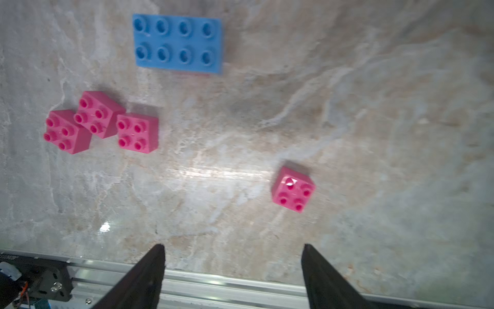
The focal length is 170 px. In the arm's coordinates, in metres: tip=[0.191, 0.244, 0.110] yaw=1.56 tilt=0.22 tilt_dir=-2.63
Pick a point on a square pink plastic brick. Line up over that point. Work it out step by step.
Square pink plastic brick: pixel (294, 187)
Where the gripper would land: (248, 178)
Offset right in the picture ≈ 0.045 m
Offset up in the picture ≈ 0.002 m
Picture right, in the arm's axes = (cos(yaw), sin(yaw)) = (cos(1.56), sin(1.56)) = (0.011, 1.000)
Picture up, in the arm's axes = (-sin(yaw), cos(yaw)) = (-1.000, 0.011)
Move = offset right × picture right + offset up × picture up = 0.045 × (0.011, 1.000) + 0.002 × (-1.000, 0.011) = (-0.002, 0.045) m
Goal = tip + move = (0.191, 0.244) + (-0.002, 0.045) = (0.189, 0.289) m
Length of the move = √((-0.002)² + 0.045²) = 0.045 m
Lined up already (within 0.02 m)? 0.045 ≥ 0.02, so no
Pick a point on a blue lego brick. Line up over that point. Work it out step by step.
Blue lego brick: pixel (175, 42)
Where the gripper would land: (248, 178)
Offset right in the picture ≈ -0.051 m
Offset up in the picture ≈ 0.112 m
Picture right, in the arm's axes = (cos(yaw), sin(yaw)) = (cos(1.56), sin(1.56)) = (0.011, 1.000)
Picture up, in the arm's axes = (-sin(yaw), cos(yaw)) = (-1.000, 0.011)
Move = offset right × picture right + offset up × picture up = -0.051 × (0.011, 1.000) + 0.112 × (-1.000, 0.011) = (-0.113, -0.050) m
Goal = tip + move = (0.191, 0.244) + (-0.113, -0.050) = (0.078, 0.194) m
Length of the move = √((-0.113)² + (-0.050)²) = 0.124 m
Lined up already (within 0.02 m)? 0.124 ≥ 0.02, so no
